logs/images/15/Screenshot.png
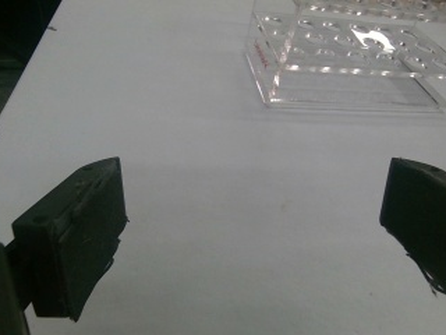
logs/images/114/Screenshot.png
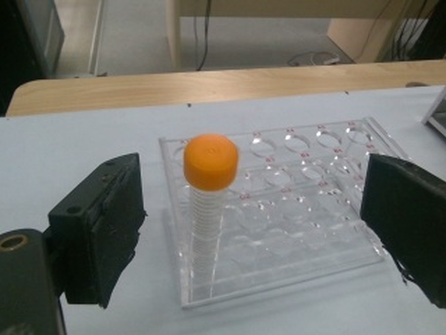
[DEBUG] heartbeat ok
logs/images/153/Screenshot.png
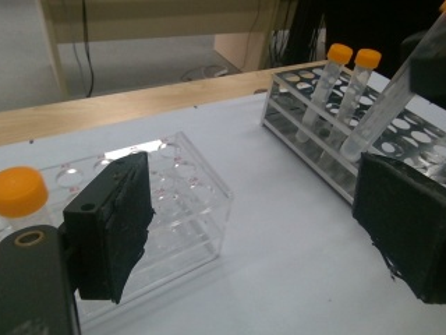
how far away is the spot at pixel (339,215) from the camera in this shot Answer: Around 0.300 metres.
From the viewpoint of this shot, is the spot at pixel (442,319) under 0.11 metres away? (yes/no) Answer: no
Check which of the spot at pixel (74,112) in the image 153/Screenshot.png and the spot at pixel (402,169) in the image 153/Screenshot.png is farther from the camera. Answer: Looks like the spot at pixel (74,112) in the image 153/Screenshot.png.
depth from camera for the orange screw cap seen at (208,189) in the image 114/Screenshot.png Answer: Looks like 0.114 metres.
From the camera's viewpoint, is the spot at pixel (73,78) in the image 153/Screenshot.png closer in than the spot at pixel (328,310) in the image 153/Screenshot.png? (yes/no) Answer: no
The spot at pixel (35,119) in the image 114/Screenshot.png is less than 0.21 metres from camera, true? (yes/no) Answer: no
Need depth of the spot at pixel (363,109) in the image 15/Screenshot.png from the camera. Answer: Roughly 0.229 metres from the viewpoint.
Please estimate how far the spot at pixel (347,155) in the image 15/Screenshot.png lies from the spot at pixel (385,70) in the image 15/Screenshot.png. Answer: That's roughly 0.069 metres.
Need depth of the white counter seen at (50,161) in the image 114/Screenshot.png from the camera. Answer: It's about 0.263 metres away.
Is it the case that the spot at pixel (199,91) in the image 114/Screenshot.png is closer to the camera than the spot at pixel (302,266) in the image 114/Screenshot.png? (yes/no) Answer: no
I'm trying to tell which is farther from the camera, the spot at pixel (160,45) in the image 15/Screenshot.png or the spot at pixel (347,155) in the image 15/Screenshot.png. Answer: It would be the spot at pixel (160,45) in the image 15/Screenshot.png.
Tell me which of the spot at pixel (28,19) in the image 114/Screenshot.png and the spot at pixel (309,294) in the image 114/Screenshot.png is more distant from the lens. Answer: The spot at pixel (28,19) in the image 114/Screenshot.png is further.
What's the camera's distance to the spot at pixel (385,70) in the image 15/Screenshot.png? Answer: I'd say 0.207 metres.
